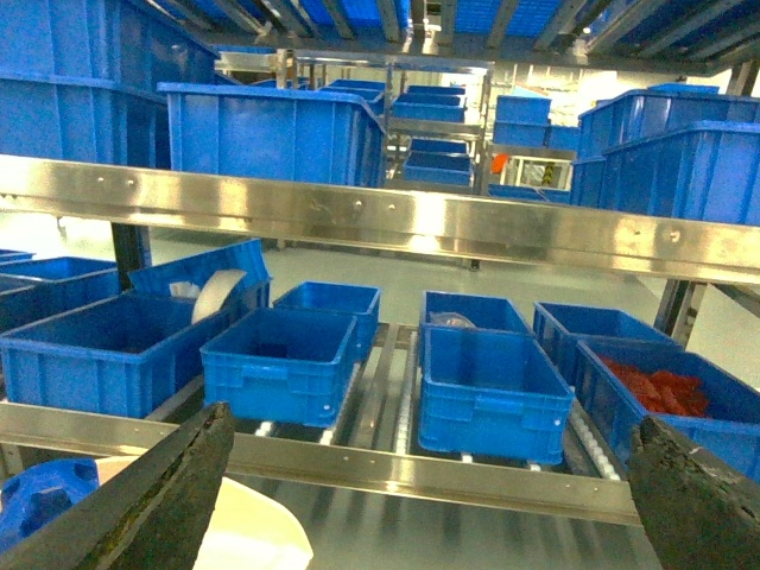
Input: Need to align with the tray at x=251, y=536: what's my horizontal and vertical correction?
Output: Left by 10 cm; down by 23 cm
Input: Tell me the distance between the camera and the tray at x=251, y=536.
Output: 32 cm
